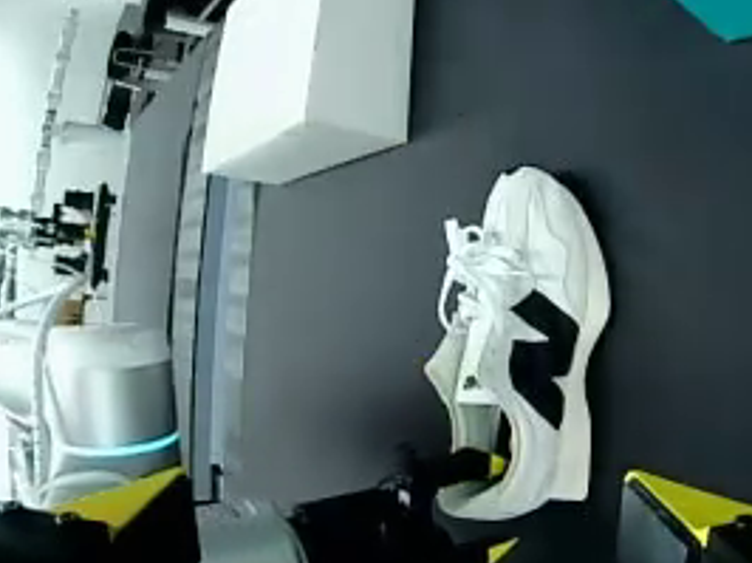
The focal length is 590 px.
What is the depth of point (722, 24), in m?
0.354
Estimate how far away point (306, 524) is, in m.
0.344
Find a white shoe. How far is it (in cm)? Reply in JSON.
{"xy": [521, 304], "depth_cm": 45.0}
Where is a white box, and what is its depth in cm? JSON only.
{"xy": [315, 63], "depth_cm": 62.6}
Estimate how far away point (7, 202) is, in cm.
383.9
